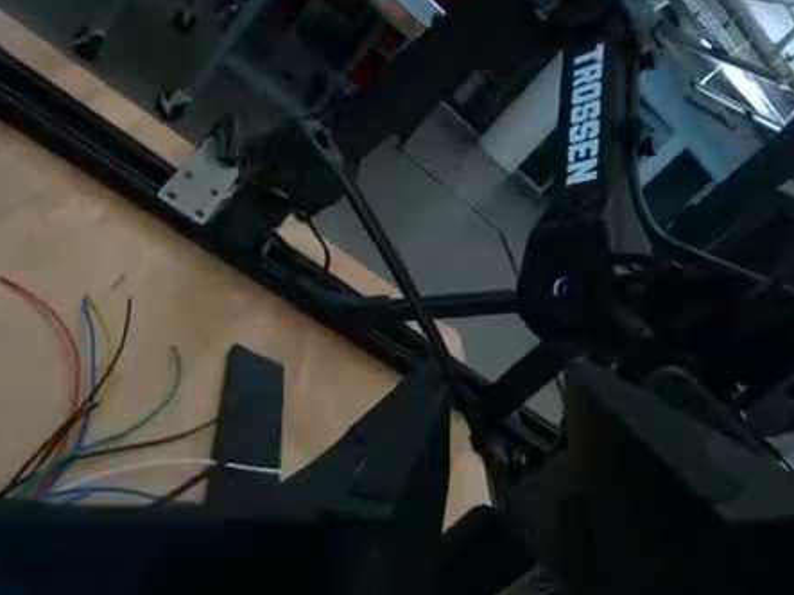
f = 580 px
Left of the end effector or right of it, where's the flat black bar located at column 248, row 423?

Should be left.

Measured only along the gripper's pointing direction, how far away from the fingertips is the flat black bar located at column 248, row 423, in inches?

The flat black bar located at column 248, row 423: 11.4 in.

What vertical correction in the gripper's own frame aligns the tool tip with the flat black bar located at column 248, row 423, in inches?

It's 8.0 in down.

